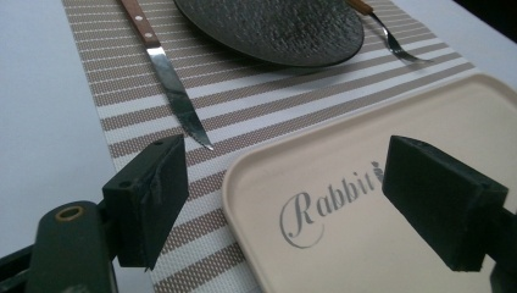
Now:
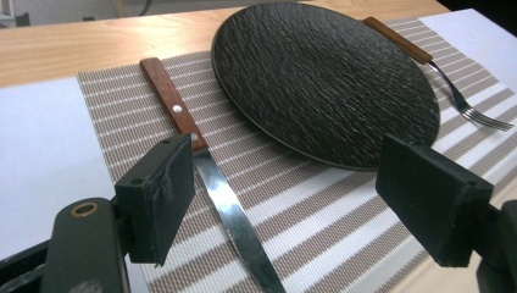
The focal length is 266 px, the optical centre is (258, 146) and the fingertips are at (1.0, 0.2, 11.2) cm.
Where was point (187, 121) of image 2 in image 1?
[145, 26]
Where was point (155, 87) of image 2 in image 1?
[123, 5]
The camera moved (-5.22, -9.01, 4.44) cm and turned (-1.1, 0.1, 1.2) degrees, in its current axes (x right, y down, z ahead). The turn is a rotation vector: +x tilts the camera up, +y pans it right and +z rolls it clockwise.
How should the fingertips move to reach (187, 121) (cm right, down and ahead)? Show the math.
In image 1: (145, 26)
Lens distortion: small
Without the rotation = (145, 26) rotated by (1.1, -0.1, -1.2) degrees = (141, 22)
Disparity in y = 22 - 121 = -99 px
Pixels from centre = 22 - 146 = -124 px
Depth = (focal length * move down - pixels from centre * move ahead) / disparity = (266 * (-9.01) - (-124) * 4.44) / (-99) = (-2396.66 - (-550.56)) / (-99) = -1846.1 / (-99) = 18.6 cm
Right of the camera = (x - centre x) * depth / focal length = (187 - 258) * 18.6 / 266 = -5.0 cm
Down from the camera = (y - centre y) * depth / focal length = (121 - 146) * 18.6 / 266 = -1.7 cm
From the fingertips = (right, down, depth) - fingertips = (-5.0, -1.7, 18.6) - (1.0, 0.2, 11.2) = (-6.0, -1.9, 7.4) cm
Would the fingertips close on that exact spot? no
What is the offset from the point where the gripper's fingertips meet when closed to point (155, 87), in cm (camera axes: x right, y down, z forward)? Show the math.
In image 1: (123, 5)
Lens distortion: small
Without the rotation = (123, 5) rotated by (1.1, -0.1, -1.2) degrees = (118, 1)
Disparity in y = 1 - 87 = -86 px
Pixels from centre = 1 - 146 = -145 px
Depth = (focal length * move down - pixels from centre * move ahead) / disparity = (266 * (-9.01) - (-145) * 4.44) / (-86) = (-2396.66 - (-643.8)) / (-86) = -1752.86 / (-86) = 20.4 cm
Right of the camera = (x - centre x) * depth / focal length = (155 - 258) * 20.4 / 266 = -7.9 cm
Down from the camera = (y - centre y) * depth / focal length = (87 - 146) * 20.4 / 266 = -4.5 cm
From the fingertips = (right, down, depth) - fingertips = (-7.9, -4.5, 20.4) - (1.0, 0.2, 11.2) = (-8.9, -4.7, 9.2) cm
Would the fingertips close on that exact spot? no
